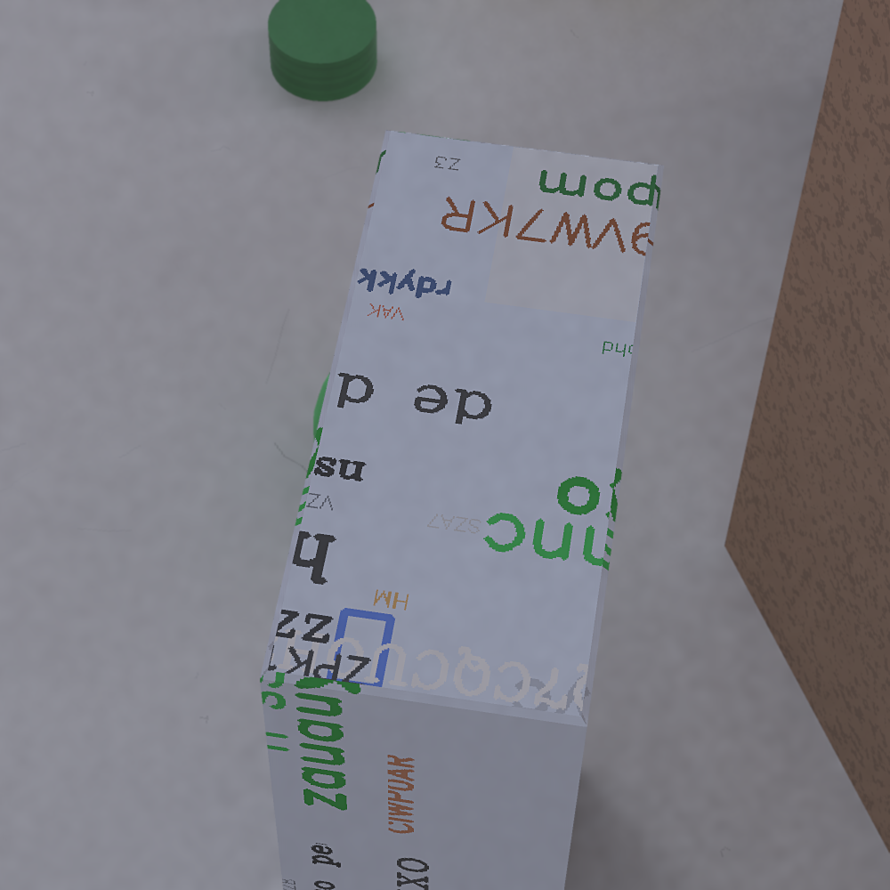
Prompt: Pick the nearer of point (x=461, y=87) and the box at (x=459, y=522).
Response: the box at (x=459, y=522)

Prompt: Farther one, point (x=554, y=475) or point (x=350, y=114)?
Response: point (x=350, y=114)

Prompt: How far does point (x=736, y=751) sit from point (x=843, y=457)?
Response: 7.8 centimetres

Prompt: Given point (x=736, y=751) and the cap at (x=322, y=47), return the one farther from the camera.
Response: the cap at (x=322, y=47)

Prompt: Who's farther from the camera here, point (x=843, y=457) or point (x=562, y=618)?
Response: point (x=843, y=457)

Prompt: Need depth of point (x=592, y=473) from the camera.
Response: 27.7 centimetres

